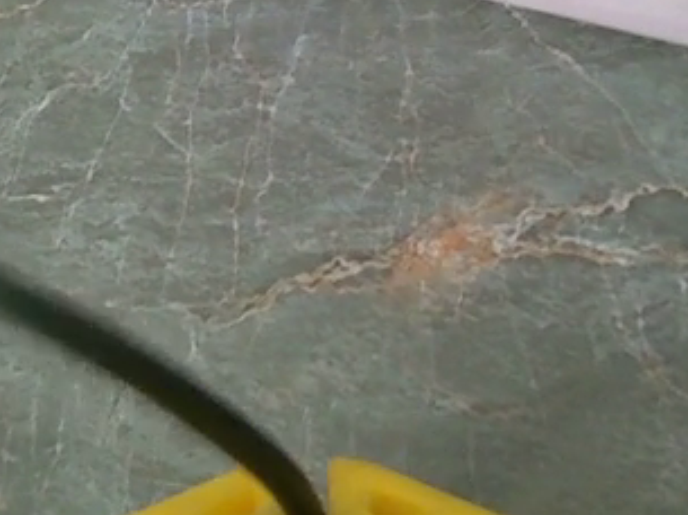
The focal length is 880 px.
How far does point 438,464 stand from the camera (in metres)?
0.115

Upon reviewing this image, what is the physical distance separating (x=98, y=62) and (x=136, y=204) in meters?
0.032

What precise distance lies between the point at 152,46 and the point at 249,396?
0.221 feet

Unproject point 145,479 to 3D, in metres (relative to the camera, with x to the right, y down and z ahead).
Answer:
(-0.028, 0.031, 0.126)

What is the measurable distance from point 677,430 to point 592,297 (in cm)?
1.9

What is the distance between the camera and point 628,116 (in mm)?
124

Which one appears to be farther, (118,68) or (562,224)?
(118,68)

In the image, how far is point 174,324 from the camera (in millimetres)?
133

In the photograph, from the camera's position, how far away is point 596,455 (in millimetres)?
110

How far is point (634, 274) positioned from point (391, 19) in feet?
0.187

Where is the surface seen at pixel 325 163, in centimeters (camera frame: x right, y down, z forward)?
(-0.3, -1.5, 13.6)

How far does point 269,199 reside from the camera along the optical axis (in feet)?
0.447

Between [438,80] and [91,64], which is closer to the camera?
[438,80]

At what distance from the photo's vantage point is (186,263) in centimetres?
13.7

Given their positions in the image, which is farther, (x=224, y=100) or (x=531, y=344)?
(x=224, y=100)

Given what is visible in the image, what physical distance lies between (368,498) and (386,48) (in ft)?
0.260

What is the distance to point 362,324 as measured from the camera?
0.409ft

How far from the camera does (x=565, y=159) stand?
12.5cm

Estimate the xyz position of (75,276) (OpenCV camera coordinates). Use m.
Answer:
(-0.043, 0.003, 0.141)

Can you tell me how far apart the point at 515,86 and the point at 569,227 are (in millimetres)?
24

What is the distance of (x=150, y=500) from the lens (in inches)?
4.90
